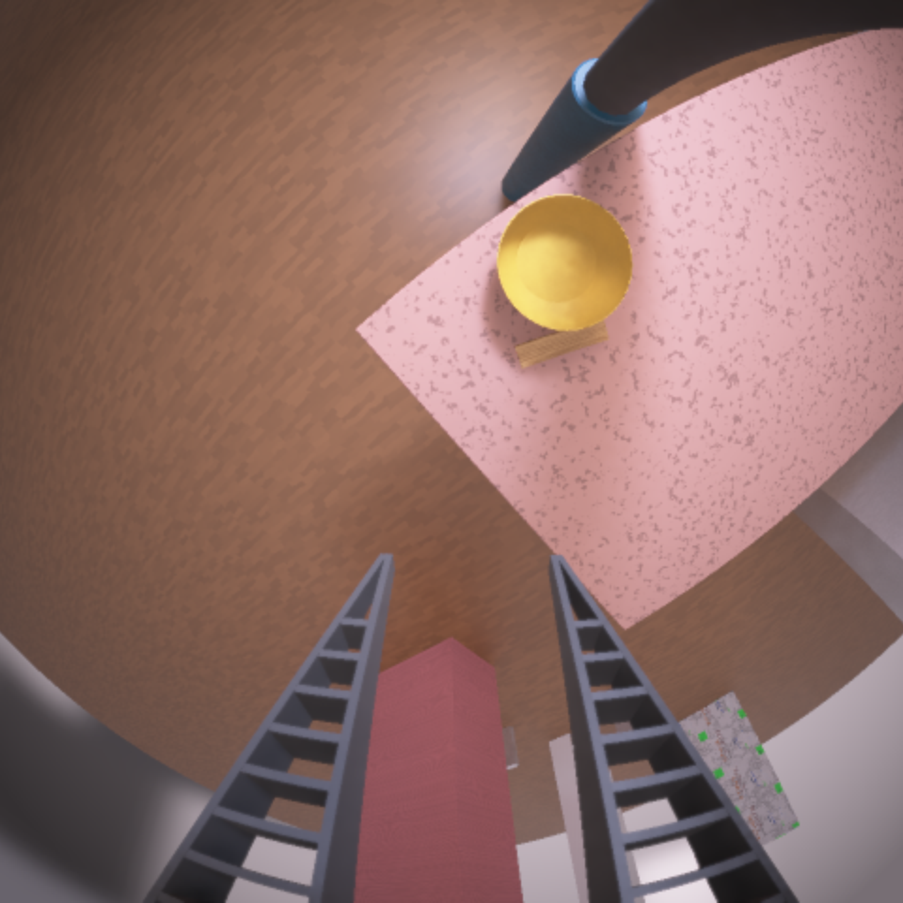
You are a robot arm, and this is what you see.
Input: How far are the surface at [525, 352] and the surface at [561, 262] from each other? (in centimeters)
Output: 11 centimetres
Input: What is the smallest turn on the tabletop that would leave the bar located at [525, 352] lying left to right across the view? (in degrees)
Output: 21°
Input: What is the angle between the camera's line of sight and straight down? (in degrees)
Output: 25°
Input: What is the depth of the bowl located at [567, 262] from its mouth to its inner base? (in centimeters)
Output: 4 centimetres
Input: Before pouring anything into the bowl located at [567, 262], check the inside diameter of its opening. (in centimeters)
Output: 14 centimetres
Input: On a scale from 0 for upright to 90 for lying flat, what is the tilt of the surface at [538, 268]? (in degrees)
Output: 90°
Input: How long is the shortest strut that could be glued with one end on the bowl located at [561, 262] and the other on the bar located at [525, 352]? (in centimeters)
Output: 2 centimetres
